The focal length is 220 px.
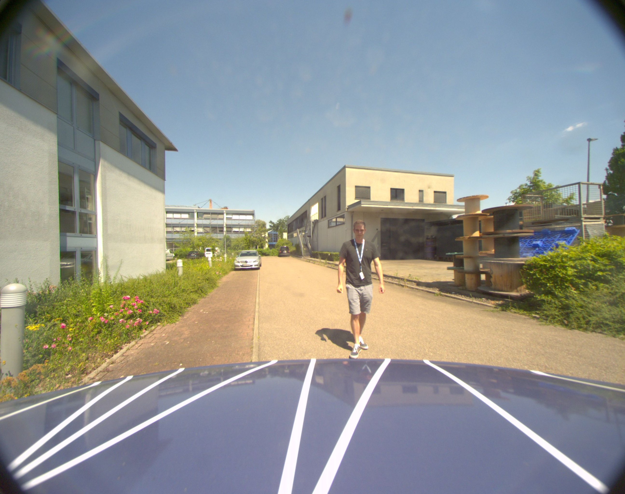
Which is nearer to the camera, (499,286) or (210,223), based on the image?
(499,286)

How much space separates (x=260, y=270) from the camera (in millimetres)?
16586

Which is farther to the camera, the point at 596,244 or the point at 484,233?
the point at 484,233

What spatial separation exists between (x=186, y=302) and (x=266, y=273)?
28.4 ft

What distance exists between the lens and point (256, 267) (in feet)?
51.4

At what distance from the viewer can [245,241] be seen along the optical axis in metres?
40.3

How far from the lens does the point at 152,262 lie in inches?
531

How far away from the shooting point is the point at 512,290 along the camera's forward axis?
5.39 meters

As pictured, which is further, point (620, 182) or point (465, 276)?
point (620, 182)

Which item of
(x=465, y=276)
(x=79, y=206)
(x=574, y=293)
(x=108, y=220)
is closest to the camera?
(x=574, y=293)

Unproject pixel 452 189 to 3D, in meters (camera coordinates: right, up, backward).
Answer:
(14.92, 6.47, -23.61)

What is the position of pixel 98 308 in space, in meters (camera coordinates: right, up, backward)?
(-3.82, -1.05, -3.89)

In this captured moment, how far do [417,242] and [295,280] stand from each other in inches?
667

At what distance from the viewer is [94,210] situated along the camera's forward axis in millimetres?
9308

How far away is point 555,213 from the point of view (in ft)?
19.6

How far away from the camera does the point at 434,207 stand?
19.6m

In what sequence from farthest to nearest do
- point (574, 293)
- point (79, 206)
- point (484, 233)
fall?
1. point (79, 206)
2. point (484, 233)
3. point (574, 293)

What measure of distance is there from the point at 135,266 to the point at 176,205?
49494 millimetres

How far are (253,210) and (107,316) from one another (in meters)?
48.7

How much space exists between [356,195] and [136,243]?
1732 centimetres

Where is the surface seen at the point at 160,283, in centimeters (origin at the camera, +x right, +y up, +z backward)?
(-433, -96, -622)

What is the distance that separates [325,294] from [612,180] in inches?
758

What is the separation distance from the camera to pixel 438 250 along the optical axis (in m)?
20.4
